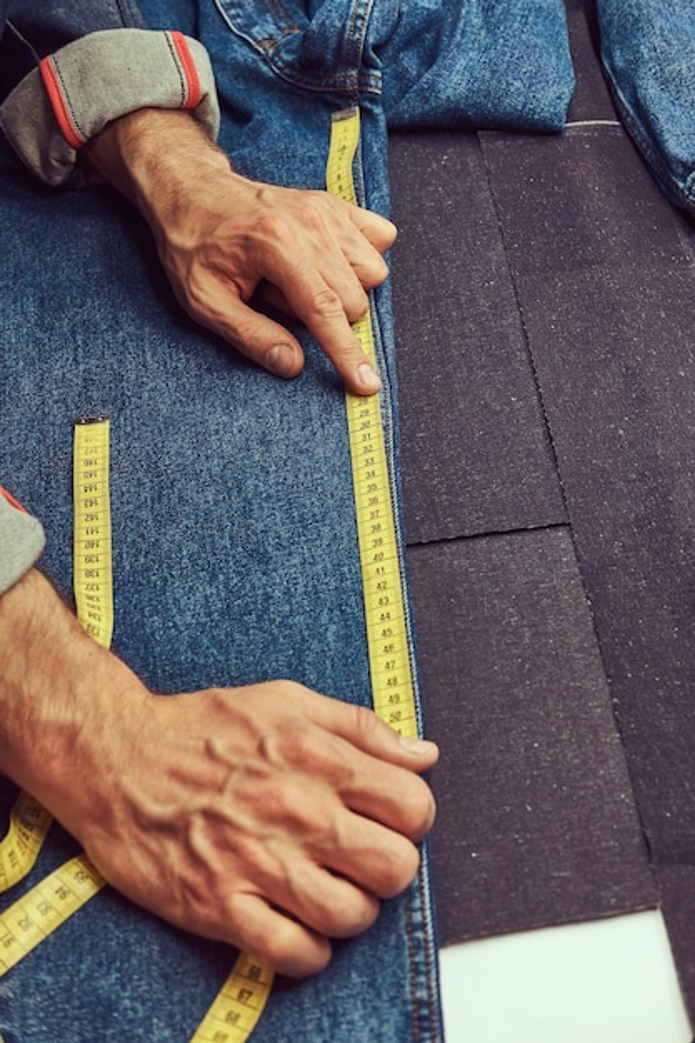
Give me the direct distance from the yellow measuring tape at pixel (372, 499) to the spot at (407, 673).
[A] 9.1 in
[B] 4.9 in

B

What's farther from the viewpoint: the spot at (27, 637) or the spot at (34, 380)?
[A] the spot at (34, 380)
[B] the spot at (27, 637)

A

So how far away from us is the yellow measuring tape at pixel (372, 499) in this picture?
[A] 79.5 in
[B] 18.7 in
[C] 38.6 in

C

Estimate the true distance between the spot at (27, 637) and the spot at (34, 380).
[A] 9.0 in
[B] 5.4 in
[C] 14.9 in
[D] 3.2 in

A

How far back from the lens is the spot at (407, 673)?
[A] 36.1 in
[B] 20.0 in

A

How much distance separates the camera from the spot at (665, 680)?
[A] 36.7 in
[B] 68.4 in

A

